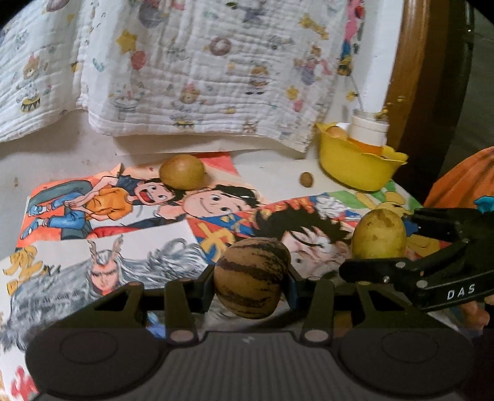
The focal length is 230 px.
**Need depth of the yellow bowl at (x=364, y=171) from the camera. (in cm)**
about 40.1 cm

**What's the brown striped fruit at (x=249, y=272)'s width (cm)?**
about 3.9 cm

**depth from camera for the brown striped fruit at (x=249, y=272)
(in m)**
about 0.118 m

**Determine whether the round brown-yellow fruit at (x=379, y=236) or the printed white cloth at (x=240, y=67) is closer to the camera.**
the round brown-yellow fruit

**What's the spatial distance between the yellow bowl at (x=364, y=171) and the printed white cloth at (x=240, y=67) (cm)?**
about 29.7 cm

